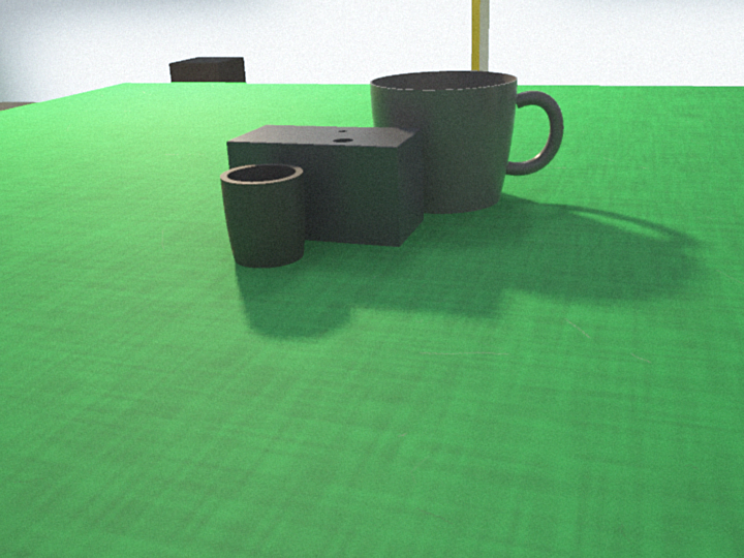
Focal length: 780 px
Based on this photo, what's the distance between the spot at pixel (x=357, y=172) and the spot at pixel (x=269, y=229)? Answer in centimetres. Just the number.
6.5
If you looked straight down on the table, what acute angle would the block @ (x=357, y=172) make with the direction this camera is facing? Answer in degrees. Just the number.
71
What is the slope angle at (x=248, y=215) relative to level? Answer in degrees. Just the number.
89
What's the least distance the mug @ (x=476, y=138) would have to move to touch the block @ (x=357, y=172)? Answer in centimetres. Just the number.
0.6
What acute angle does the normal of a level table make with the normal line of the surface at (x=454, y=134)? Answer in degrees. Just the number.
85
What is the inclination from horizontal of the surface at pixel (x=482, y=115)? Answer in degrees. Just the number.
87
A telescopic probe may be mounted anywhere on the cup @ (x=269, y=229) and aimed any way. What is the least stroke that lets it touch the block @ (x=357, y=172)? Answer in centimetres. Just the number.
0.8
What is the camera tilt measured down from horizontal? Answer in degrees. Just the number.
22
